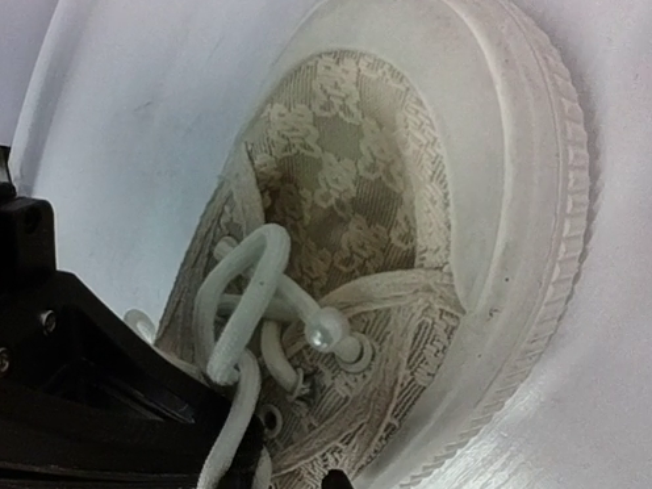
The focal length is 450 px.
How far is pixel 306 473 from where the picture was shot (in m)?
0.096

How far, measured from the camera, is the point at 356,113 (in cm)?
10.1

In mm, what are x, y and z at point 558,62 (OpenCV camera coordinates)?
(54, -42, 90)

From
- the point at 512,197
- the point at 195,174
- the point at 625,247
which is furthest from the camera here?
the point at 195,174

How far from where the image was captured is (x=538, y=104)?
0.079m

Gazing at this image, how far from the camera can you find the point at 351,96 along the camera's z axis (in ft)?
0.322

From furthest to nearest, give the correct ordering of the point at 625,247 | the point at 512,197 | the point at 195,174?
the point at 195,174 > the point at 625,247 > the point at 512,197

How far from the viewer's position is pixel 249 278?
4.17 inches

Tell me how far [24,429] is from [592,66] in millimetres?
164

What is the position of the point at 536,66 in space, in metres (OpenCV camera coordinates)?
(0.043, -0.036, 0.080)

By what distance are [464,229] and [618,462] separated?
0.268 feet

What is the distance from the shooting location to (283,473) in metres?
0.097

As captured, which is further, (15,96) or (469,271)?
(15,96)

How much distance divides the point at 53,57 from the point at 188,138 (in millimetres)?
340

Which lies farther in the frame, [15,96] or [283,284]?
[15,96]

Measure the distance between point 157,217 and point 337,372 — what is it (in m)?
0.174

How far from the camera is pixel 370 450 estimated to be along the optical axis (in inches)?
3.65

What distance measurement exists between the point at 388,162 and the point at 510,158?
0.031 meters

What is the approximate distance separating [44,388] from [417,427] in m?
0.094

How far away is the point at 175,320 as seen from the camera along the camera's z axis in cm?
12.3

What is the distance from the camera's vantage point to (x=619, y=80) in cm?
10.1

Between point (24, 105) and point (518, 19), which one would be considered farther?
point (24, 105)

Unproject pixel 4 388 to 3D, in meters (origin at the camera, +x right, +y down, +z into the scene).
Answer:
(-0.067, 0.030, 0.075)
